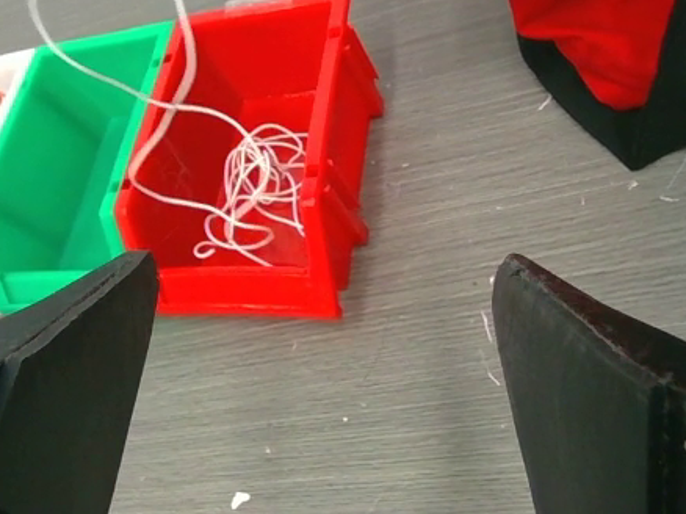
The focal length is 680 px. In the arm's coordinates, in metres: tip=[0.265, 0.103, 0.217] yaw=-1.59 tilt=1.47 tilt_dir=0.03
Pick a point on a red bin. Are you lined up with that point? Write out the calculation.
Red bin: pixel (288, 76)
Going straight down, the gripper lands at: (506, 458)
Gap right in the image: about -0.104 m
Gap up in the image: about 0.244 m
Image right, in the arm's axes = (cos(yaw), sin(yaw)) = (cos(-1.59), sin(-1.59)) = (-0.019, -1.000)
Image up, in the arm's axes = (-sin(yaw), cos(yaw)) = (1.000, -0.019)
Move = gap right * image right + gap up * image up = -0.104 * (-0.019, -1.000) + 0.244 * (1.000, -0.019) = (0.246, 0.099) m
Target = tip + move = (0.265, 0.103) + (0.246, 0.099) = (0.511, 0.202) m
Distance to move = sqrt(0.246^2 + 0.099^2) = 0.265 m
Lined up (within 0.02 m)? 0.265 >= 0.02, so no
